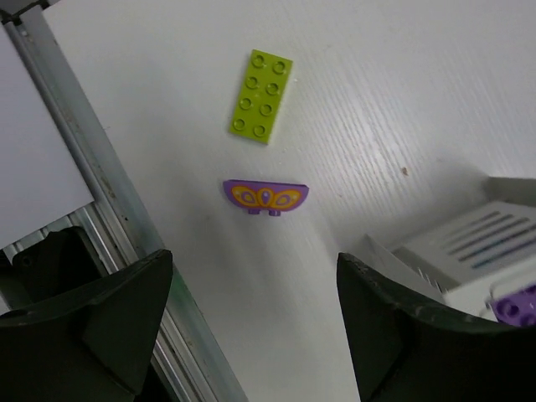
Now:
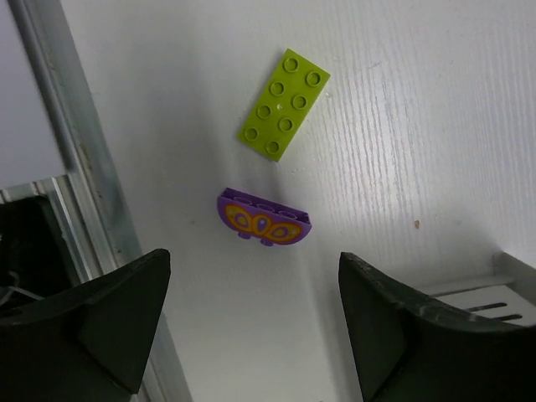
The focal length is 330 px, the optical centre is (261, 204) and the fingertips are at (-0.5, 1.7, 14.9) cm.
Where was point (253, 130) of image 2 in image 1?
[240, 120]
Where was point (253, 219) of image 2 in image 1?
[257, 193]
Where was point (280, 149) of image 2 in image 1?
[267, 130]
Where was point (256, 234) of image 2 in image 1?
[263, 206]
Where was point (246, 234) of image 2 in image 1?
[255, 209]
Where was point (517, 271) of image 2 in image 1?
[508, 190]
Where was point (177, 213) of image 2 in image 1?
[192, 212]
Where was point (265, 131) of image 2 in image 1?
[250, 118]
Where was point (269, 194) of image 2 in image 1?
[267, 176]
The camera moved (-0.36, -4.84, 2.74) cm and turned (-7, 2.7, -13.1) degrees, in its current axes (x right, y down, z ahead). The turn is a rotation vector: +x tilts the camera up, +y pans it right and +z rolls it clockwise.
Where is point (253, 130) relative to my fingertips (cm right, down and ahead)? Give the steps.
Match in image 1: (240, 120)
Lens distortion: small
With the camera's turn undone = (240, 120) rotated by (7, -2.7, 13.1) degrees = (248, 71)
Parallax in y = 71 - 130 = -59 px
Pixels from centre = 71 - 204 = -133 px
Depth = (focal length · move down - pixels from centre · move ahead) / parallax = (330 · (-4.84) - (-133) · 2.74) / (-59) = (-1597.2 - (-364.42)) / (-59) = -1232.78 / (-59) = 20.9 cm
Right of the camera = (x - centre x) · depth / focal length = (253 - 261) · 20.9 / 330 = -0.5 cm
Down from the camera = (y - centre y) · depth / focal length = (130 - 204) · 20.9 / 330 = -4.7 cm
Offset = (right, down, depth) - fingertips = (-0.5, -4.7, 20.9) - (-0.5, 1.7, 14.9) = (0.0, -6.4, 6.0) cm
Between the fingers? no
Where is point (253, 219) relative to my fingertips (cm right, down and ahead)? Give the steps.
Match in image 1: (257, 193)
Lens distortion: small
With the camera's turn undone = (257, 193) rotated by (7, -2.7, 13.1) degrees = (249, 150)
Parallax in y = 150 - 219 = -69 px
Pixels from centre = 150 - 204 = -54 px
Depth = (focal length · move down - pixels from centre · move ahead) / parallax = (330 · (-4.84) - (-54) · 2.74) / (-69) = (-1597.2 - (-147.96)) / (-69) = -1449.24 / (-69) = 21.0 cm
Right of the camera = (x - centre x) · depth / focal length = (253 - 261) · 21.0 / 330 = -0.5 cm
Down from the camera = (y - centre y) · depth / focal length = (219 - 204) · 21.0 / 330 = 1.0 cm
Offset = (right, down, depth) - fingertips = (-0.5, 1.0, 21.0) - (-0.5, 1.7, 14.9) = (0.0, -0.7, 6.1) cm
Between the fingers? no
